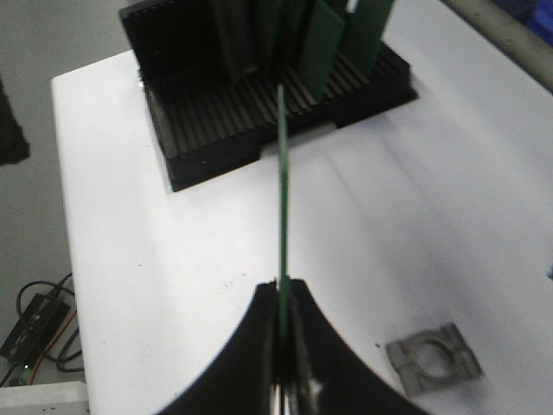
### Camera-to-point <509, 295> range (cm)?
32.2

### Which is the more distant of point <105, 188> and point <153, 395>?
point <105, 188>

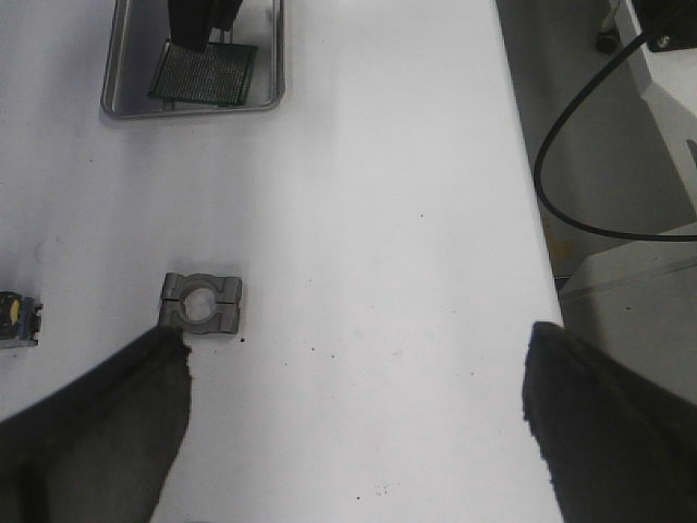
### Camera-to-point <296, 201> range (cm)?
39.4

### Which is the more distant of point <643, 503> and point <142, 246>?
point <142, 246>

